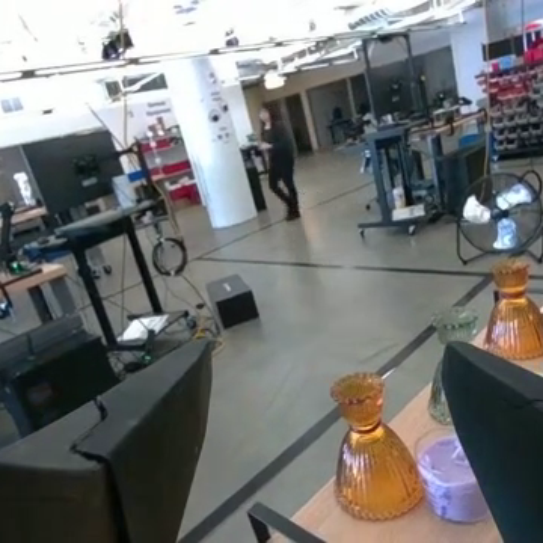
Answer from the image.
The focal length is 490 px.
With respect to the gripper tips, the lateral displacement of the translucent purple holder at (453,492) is 10 cm to the right.
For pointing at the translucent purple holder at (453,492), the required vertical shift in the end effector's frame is down.
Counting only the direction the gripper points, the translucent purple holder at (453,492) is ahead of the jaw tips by 15 cm.
